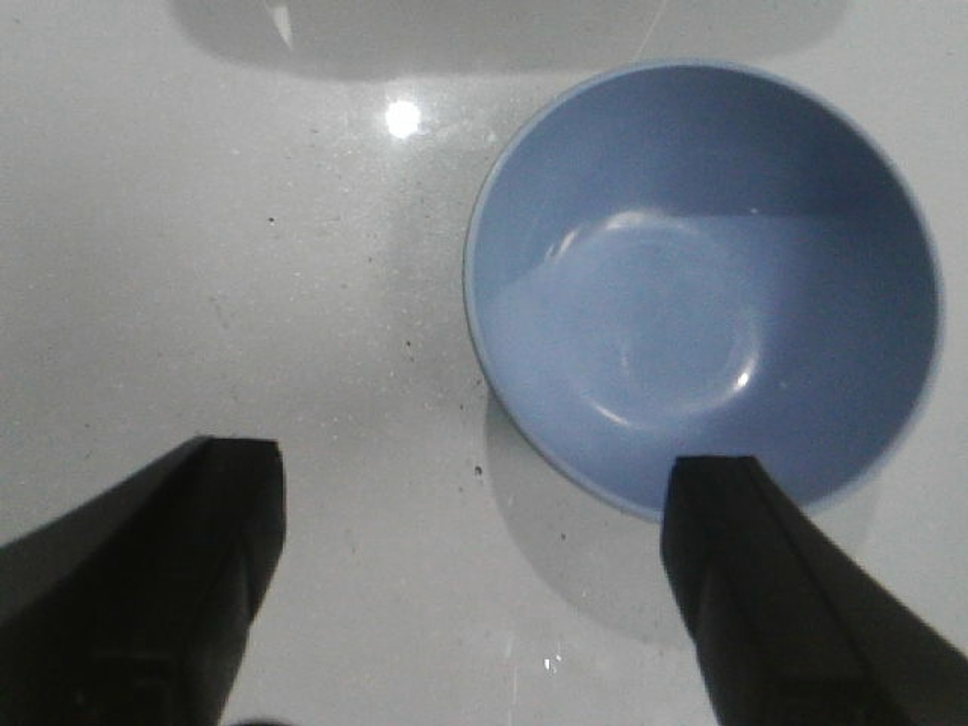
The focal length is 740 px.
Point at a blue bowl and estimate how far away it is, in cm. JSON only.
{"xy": [701, 271], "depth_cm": 27.0}
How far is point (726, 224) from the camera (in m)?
0.268
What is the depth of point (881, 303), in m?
0.227
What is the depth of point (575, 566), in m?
0.247
